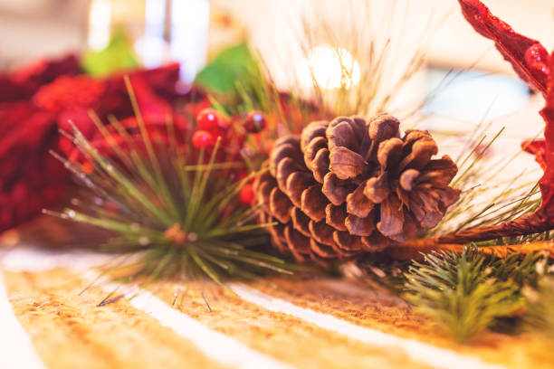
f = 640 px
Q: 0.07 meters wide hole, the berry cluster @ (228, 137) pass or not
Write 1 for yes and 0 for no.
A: 1
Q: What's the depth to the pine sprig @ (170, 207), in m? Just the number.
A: 0.246
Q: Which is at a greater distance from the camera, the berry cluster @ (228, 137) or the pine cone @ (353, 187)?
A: berry cluster
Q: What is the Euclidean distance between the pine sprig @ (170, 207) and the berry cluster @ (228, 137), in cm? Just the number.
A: 3.5
